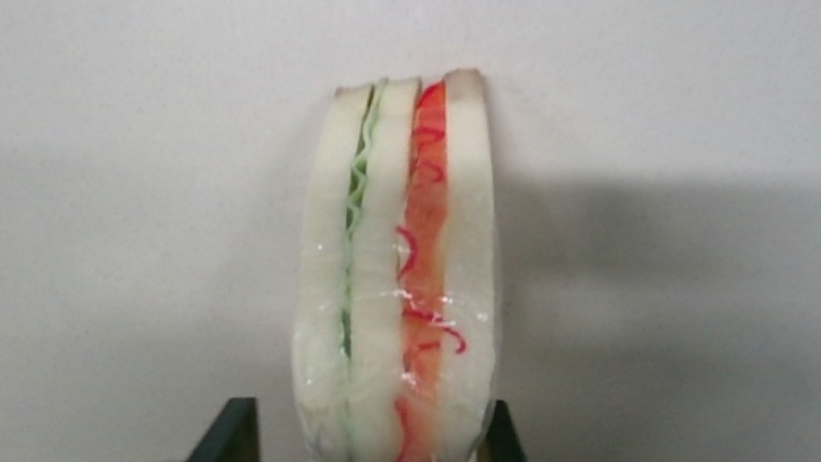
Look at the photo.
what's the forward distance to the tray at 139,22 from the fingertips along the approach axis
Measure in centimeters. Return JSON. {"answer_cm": 5}
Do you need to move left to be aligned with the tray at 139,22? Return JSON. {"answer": true}
